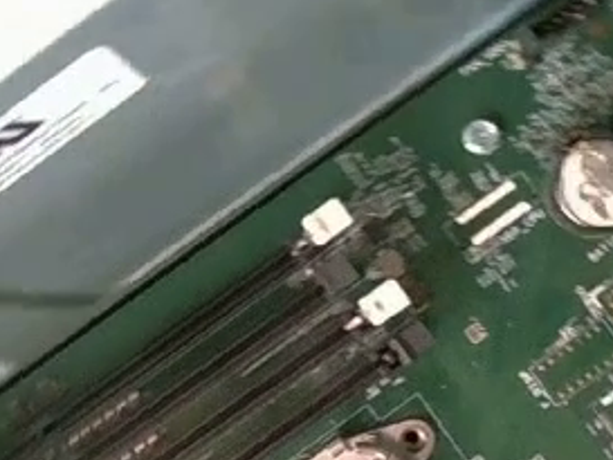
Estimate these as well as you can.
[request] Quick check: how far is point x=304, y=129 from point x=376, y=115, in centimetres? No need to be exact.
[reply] 3 cm
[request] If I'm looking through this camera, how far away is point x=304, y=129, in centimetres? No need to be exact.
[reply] 18 cm
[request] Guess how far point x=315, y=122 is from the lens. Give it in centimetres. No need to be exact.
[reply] 18 cm
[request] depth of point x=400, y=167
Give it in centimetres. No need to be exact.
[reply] 20 cm
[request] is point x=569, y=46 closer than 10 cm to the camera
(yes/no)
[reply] no
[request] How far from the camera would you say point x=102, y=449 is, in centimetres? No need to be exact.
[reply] 20 cm
